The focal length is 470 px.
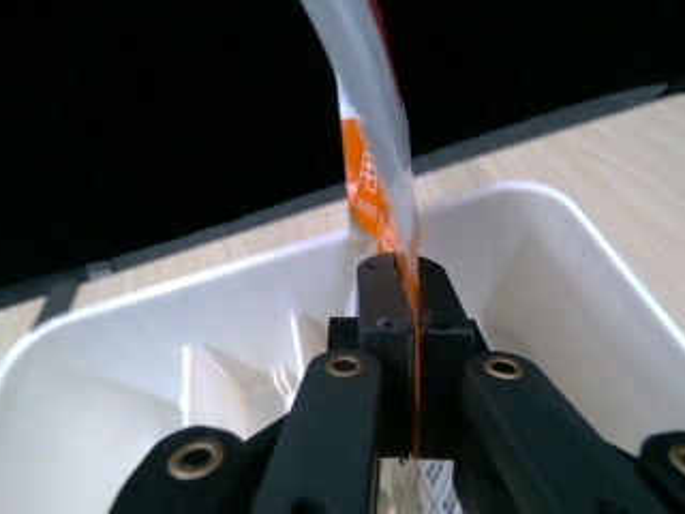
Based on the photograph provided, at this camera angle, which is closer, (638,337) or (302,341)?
(638,337)

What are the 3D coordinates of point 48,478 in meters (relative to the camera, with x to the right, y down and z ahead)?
(-0.115, 0.087, 0.183)

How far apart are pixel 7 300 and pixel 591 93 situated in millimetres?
1527

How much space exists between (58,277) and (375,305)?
1.293m

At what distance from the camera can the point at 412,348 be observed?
7.7 cm

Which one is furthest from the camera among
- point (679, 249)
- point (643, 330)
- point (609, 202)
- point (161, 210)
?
point (161, 210)

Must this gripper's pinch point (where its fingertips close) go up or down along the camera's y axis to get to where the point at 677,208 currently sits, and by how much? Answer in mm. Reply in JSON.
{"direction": "up", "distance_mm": 36}

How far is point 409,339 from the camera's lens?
3.03 inches

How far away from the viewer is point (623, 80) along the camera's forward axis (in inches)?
41.06

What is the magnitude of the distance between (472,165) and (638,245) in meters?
0.125

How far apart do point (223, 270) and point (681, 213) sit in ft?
0.896

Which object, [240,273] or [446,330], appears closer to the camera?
[446,330]

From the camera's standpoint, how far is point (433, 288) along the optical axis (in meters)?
0.091

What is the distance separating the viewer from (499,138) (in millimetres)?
1084

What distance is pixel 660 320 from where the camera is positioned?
14.0cm

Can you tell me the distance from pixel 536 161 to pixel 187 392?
281mm

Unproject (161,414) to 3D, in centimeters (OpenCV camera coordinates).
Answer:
(-9.4, 8.2, 24.3)

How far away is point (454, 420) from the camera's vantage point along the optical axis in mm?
76

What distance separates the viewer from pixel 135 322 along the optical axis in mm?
198

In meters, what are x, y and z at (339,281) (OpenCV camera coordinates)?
(-0.001, 0.011, 0.206)

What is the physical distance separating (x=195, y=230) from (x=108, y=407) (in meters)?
0.949

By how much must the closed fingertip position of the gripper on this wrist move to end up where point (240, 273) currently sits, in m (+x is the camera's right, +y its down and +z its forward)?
(-0.052, 0.000, 0.080)

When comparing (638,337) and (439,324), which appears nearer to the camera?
(439,324)

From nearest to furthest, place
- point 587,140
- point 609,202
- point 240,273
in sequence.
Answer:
point 240,273 → point 609,202 → point 587,140

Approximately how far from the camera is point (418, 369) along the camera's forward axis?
78mm

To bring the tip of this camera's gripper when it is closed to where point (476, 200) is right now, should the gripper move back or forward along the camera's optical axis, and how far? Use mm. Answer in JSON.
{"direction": "forward", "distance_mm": 80}

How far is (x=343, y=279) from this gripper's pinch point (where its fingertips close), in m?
0.094
